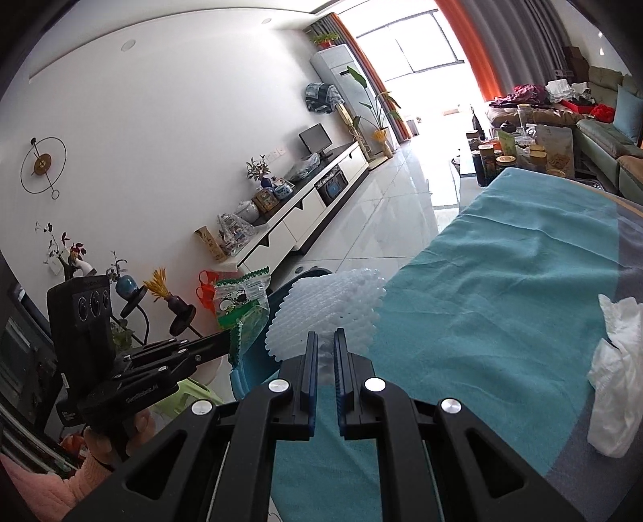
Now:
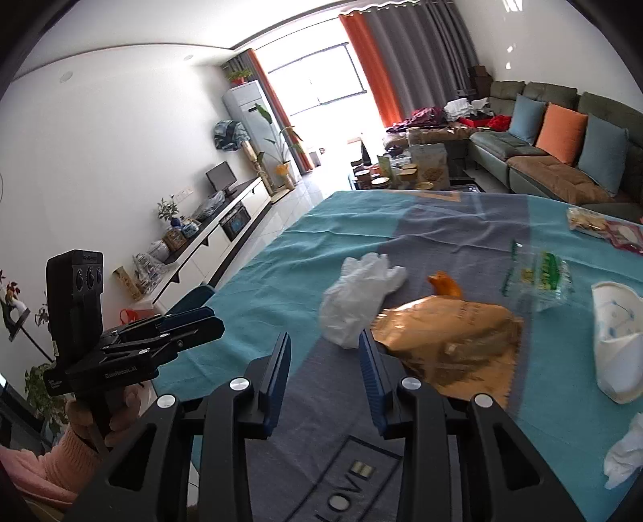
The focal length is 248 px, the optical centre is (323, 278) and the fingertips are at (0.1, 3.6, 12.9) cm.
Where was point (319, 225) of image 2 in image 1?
[514, 215]
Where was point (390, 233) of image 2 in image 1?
[616, 257]
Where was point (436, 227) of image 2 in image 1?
out of view
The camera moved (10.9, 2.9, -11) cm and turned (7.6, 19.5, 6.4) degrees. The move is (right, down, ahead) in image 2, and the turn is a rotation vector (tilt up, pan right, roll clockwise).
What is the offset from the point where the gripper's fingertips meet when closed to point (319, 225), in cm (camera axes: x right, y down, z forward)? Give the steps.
Same point in image 1: (514, 215)
Lens distortion: too large to triangulate
Estimated depth ≈ 36.4 cm
Right of the camera ≈ -0.7 cm
Down from the camera ≈ -8.0 cm
Offset = (right, down, depth) - fingertips = (-0.7, -8.0, 36.4) - (0.1, 3.6, 12.9) = (-0.8, -11.6, 23.5) cm
If I closed now, would that point be between the fingertips? no
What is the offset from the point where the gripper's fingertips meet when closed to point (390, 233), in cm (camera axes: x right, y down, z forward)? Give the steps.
Same point in image 1: (616, 257)
Lens distortion: too large to triangulate
Estimated depth ≈ 28.5 cm
Right of the camera ≈ 7.9 cm
Down from the camera ≈ -5.4 cm
Offset = (right, down, depth) - fingertips = (7.9, -5.4, 28.5) - (0.1, 3.6, 12.9) = (7.8, -9.0, 15.6) cm
If I closed now, would that point be between the fingertips? no
